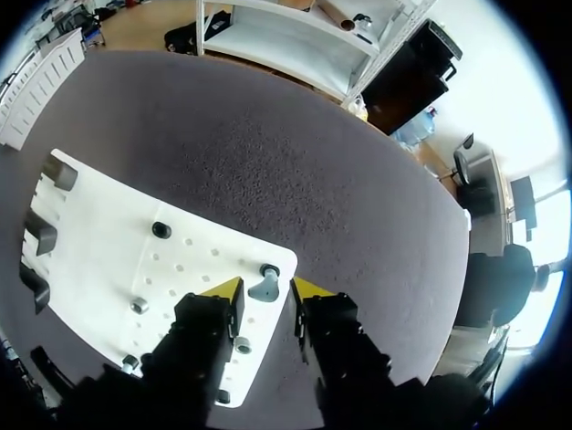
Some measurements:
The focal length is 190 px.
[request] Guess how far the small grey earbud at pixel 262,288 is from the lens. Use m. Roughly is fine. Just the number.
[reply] 0.11
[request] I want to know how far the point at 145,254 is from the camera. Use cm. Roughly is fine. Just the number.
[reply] 11
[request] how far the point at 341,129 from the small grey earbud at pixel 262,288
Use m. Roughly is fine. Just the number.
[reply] 0.17
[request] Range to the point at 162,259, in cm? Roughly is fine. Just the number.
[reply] 11
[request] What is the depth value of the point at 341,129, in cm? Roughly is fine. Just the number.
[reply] 19
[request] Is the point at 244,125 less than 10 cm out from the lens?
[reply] no
